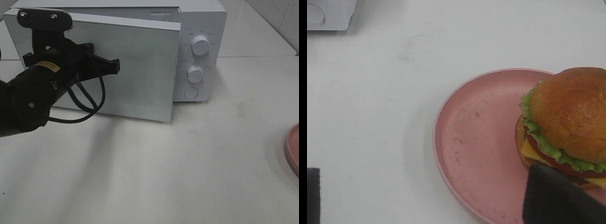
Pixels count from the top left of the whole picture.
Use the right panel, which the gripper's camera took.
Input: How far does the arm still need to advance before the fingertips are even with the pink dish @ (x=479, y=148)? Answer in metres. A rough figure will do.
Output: Around 0.25 metres
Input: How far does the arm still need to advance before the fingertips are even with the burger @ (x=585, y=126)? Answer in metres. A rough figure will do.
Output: Around 0.17 metres
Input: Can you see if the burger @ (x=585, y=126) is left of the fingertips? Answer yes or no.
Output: No
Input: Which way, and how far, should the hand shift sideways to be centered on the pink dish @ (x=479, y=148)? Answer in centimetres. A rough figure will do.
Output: Right: 7 centimetres
